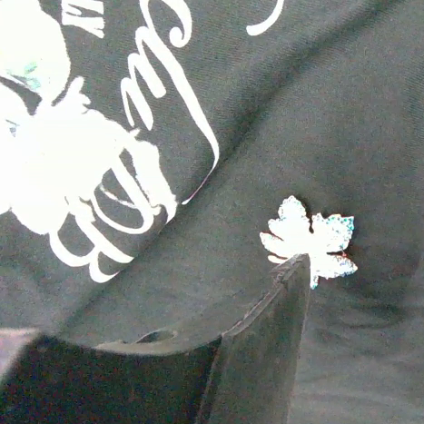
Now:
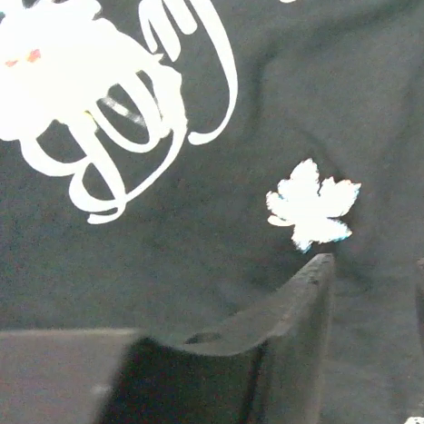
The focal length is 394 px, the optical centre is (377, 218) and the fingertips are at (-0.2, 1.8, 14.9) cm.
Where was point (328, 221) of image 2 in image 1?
[329, 257]
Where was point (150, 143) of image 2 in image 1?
[146, 224]
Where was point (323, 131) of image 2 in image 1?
[314, 163]
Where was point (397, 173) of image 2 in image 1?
[413, 195]
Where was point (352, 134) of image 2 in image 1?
[348, 162]
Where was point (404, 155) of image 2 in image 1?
[419, 174]
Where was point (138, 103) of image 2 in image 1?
[124, 186]
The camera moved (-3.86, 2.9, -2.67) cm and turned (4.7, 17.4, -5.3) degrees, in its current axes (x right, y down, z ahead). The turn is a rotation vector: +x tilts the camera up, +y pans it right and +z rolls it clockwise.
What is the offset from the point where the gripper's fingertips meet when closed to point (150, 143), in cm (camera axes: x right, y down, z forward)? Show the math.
In image 1: (146, 224)
Lens distortion: small
Without the rotation = (146, 224) rotated by (-4.7, -17.4, 5.3) degrees = (-59, 229)
Shift in x = -59 - 150 = -209 px
Pixels from centre = -59 - 377 = -436 px
Depth = (focal length · move right - pixels from centre · move ahead) / shift = (394 · (-3.86) - (-436) · (-2.67)) / (-209) = (-1520.84 - 1164.12) / (-209) = -2684.96 / (-209) = 12.8 cm
Right of the camera = (x - centre x) · depth / focal length = (150 - 377) · 12.8 / 394 = -7.4 cm
Down from the camera = (y - centre y) · depth / focal length = (143 - 218) · 12.8 / 394 = -2.4 cm
From the fingertips = (right, down, depth) - fingertips = (-7.4, -2.4, 12.8) - (-0.2, 1.8, 14.9) = (-7.2, -4.2, -2.1) cm
If I closed now, would that point be between the fingertips? no
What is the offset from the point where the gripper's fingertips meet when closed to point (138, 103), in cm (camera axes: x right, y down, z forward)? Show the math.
In image 1: (124, 186)
Lens distortion: small
Without the rotation = (124, 186) rotated by (-4.7, -17.4, 5.3) degrees = (-87, 177)
Shift in x = -87 - 138 = -225 px
Pixels from centre = -87 - 377 = -464 px
Depth = (focal length · move right - pixels from centre · move ahead) / shift = (394 · (-3.86) - (-464) · (-2.67)) / (-225) = (-1520.84 - 1238.88) / (-225) = -2759.72 / (-225) = 12.3 cm
Right of the camera = (x - centre x) · depth / focal length = (138 - 377) · 12.3 / 394 = -7.5 cm
Down from the camera = (y - centre y) · depth / focal length = (103 - 218) · 12.3 / 394 = -3.6 cm
From the fingertips = (right, down, depth) - fingertips = (-7.5, -3.6, 12.3) - (-0.2, 1.8, 14.9) = (-7.3, -5.4, -2.6) cm
If I closed now, would that point be between the fingertips? no
